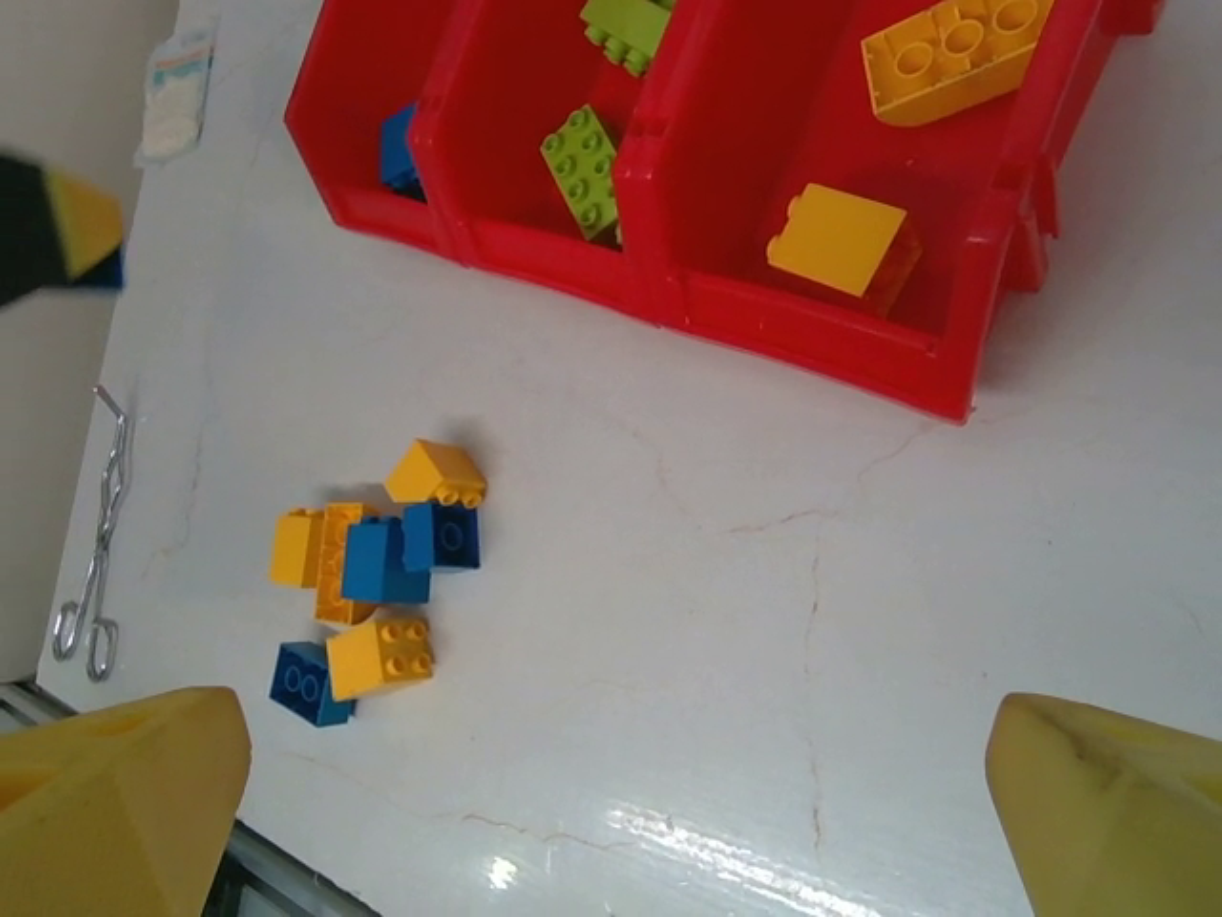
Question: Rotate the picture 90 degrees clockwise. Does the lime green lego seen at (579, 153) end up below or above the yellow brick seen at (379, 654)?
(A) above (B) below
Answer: (B)

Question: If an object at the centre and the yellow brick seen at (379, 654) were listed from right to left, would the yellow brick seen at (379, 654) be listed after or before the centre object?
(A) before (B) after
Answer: (B)

